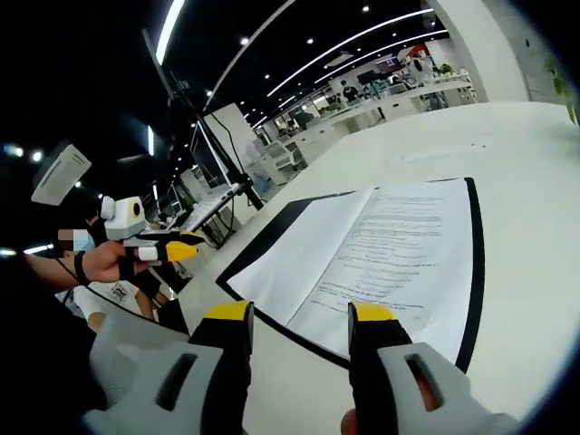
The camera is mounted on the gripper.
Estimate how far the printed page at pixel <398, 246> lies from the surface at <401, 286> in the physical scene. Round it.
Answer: about 6 centimetres
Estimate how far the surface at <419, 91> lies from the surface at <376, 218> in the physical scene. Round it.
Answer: about 259 centimetres
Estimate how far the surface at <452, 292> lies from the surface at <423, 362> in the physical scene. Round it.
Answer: about 13 centimetres
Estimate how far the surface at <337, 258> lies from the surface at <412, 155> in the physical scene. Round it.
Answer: about 35 centimetres
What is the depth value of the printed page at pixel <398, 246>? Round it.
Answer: about 21 centimetres
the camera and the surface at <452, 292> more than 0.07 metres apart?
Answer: yes
